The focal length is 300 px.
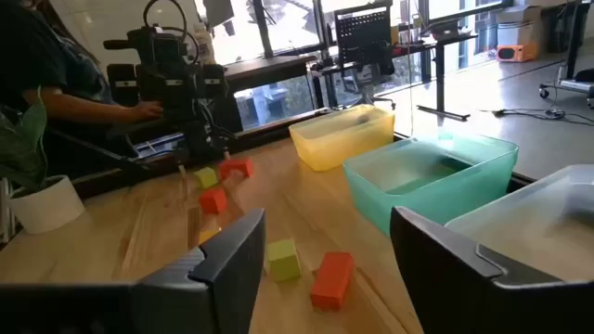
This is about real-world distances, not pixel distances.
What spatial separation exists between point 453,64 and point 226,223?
16.336 feet

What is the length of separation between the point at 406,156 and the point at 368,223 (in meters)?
0.130

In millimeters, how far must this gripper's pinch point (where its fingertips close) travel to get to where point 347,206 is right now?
334

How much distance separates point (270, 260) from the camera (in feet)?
1.034

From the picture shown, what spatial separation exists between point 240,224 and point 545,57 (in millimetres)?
5965

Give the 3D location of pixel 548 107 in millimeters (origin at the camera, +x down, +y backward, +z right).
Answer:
(-613, -2972, 2448)

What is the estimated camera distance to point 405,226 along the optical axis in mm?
92

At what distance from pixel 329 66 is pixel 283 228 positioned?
7.616 ft

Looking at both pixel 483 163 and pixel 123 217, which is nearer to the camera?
pixel 483 163

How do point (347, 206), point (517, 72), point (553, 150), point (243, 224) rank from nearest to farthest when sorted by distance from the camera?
point (243, 224)
point (347, 206)
point (553, 150)
point (517, 72)

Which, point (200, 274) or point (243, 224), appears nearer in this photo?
point (200, 274)

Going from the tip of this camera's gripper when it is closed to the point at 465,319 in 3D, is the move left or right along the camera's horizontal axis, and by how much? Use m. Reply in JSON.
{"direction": "right", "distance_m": 0.025}

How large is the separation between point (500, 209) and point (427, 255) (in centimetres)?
24.4

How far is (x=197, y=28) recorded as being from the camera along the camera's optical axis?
103.9cm

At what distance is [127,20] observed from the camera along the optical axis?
8.922 feet

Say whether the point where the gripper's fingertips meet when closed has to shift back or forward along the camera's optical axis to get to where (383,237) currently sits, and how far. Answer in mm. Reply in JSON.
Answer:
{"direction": "forward", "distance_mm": 251}

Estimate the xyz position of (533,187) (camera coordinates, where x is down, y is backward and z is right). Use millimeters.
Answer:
(18, -282, 217)

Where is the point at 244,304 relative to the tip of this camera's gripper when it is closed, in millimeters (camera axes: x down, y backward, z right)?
(18, 29, -26)

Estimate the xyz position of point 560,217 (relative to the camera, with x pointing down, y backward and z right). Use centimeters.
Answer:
(5.2, -31.5, 27.1)

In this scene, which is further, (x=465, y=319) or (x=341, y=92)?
(x=341, y=92)

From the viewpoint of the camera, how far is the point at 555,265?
0.905 feet

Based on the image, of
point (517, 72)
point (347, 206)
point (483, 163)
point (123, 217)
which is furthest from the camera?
point (517, 72)

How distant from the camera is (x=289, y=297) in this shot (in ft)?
0.999

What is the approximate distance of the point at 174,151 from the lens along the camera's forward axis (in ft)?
2.420

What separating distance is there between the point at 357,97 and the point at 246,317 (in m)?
3.615

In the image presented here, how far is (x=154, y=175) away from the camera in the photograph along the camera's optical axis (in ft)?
2.320

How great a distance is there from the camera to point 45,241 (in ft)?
1.681
